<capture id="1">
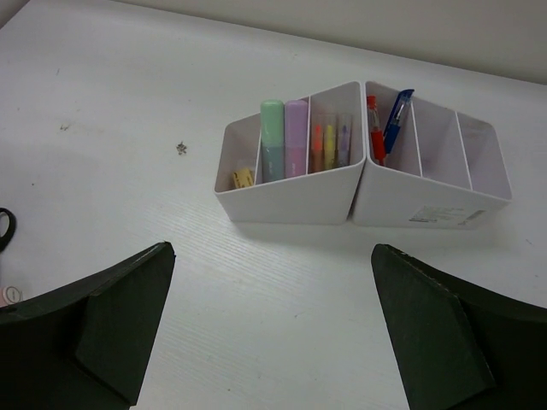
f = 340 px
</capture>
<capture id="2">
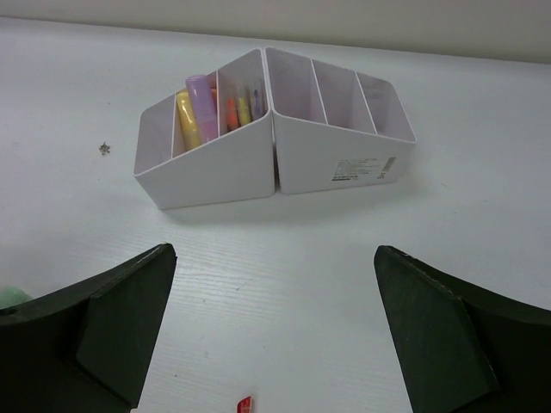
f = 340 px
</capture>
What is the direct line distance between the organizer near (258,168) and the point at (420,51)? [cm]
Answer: 35.8 centimeters
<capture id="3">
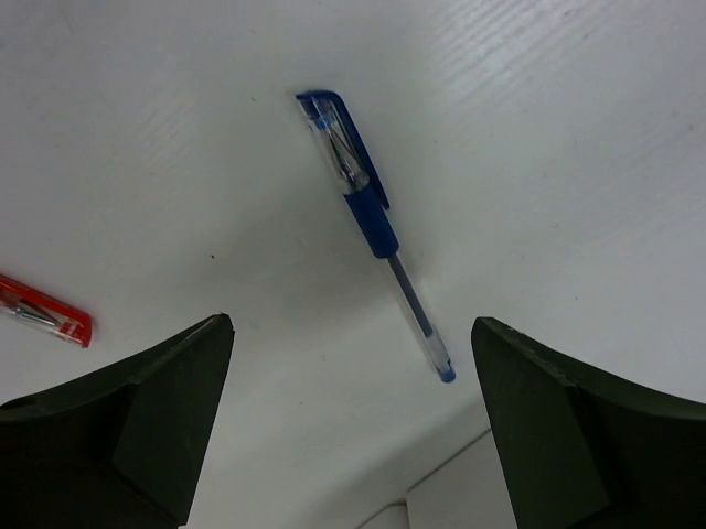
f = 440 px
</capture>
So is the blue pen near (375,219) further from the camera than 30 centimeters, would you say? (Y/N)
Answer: N
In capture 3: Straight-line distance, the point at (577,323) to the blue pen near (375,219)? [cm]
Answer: 11.6 centimeters
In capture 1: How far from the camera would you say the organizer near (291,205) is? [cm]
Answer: 35.0 centimeters
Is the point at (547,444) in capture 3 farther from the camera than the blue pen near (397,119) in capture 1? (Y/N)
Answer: N
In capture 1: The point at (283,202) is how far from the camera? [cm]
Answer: 34.7 centimeters
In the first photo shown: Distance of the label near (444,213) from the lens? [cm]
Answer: 33.9 centimeters
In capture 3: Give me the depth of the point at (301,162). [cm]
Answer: 14.7 centimeters
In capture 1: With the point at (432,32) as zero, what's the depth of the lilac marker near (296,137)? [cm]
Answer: -12.1 centimeters
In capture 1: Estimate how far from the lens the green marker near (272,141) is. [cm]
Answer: 34.3 centimeters
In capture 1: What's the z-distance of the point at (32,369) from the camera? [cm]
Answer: 6.5 centimeters
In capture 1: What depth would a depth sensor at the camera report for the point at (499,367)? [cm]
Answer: 6.4 centimeters
